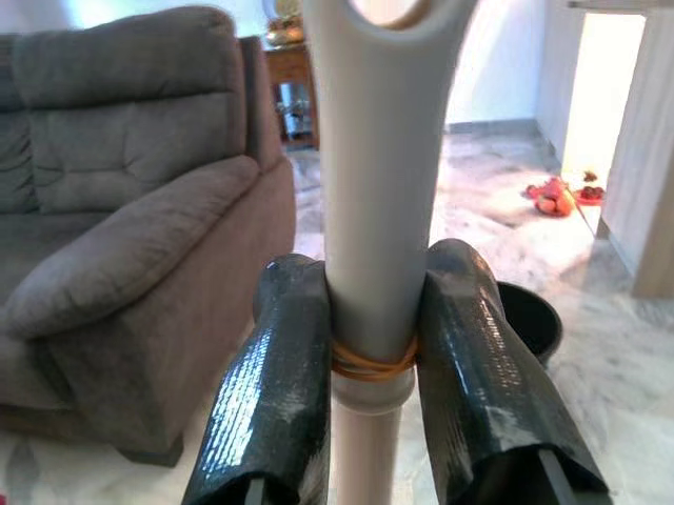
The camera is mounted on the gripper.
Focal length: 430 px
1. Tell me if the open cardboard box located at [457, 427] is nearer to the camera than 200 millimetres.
I don't see an open cardboard box.
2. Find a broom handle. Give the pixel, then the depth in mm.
[374, 209], 70 millimetres
